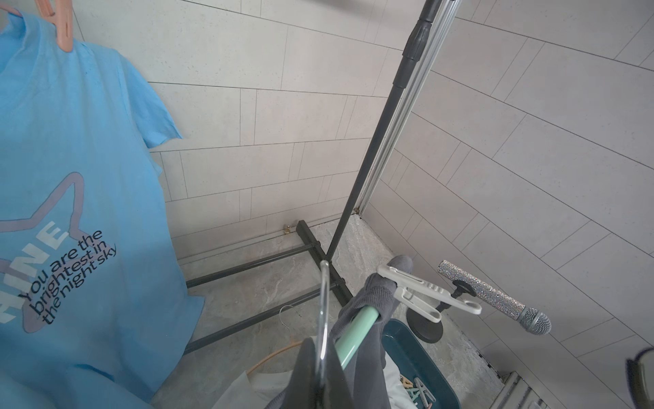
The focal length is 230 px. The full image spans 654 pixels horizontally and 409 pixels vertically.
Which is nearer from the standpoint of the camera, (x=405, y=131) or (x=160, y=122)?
(x=160, y=122)

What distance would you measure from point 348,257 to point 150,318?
1.898 feet

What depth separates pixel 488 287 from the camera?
546mm

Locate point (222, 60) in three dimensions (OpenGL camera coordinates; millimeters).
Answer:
(-186, 278, -442)

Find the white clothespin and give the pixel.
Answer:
(410,281)

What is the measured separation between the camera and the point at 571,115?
0.498 metres

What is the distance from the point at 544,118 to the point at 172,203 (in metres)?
0.915

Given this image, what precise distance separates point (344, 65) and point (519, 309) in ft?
2.196

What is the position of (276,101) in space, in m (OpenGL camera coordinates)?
(-0.101, 0.252, -0.547)

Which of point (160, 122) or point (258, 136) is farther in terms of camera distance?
point (258, 136)

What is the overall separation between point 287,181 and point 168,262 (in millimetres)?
377

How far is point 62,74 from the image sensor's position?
270mm

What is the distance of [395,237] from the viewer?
940 millimetres

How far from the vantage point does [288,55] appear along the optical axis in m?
0.496

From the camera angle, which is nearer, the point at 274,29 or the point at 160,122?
the point at 160,122

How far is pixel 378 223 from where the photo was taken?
1001 millimetres

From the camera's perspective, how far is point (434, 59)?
68.9 cm

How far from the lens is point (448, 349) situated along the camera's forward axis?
0.675 meters
